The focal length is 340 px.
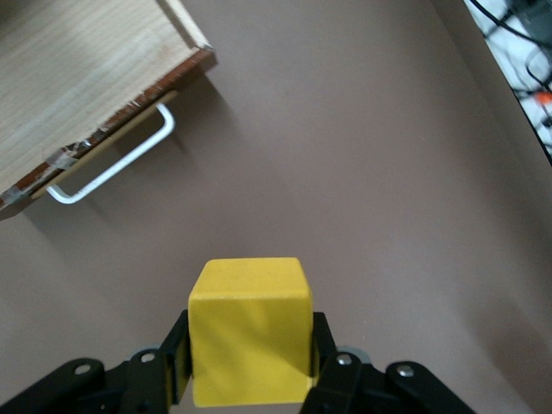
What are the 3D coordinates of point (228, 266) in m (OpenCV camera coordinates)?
(-0.027, 0.032, 0.185)

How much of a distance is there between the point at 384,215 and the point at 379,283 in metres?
0.121

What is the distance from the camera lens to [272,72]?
508 millimetres

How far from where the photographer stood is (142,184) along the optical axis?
52.4cm

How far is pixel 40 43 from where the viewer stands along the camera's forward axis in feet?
1.221

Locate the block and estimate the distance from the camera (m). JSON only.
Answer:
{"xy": [250, 333], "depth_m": 0.154}

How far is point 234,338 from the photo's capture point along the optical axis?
154 millimetres

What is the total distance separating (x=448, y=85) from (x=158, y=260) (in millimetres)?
548

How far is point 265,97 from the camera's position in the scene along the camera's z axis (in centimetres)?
51.4

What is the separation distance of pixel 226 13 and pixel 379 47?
0.777ft

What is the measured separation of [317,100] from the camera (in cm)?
52.0

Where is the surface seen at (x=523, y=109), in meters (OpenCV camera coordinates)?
(0.379, -0.152, 0.512)

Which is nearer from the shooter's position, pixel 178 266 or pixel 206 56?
pixel 206 56

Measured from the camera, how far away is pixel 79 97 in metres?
0.388

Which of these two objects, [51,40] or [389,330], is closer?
[51,40]

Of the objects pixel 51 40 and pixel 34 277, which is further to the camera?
pixel 34 277

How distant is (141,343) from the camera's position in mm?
570

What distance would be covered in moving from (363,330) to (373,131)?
1.136 feet
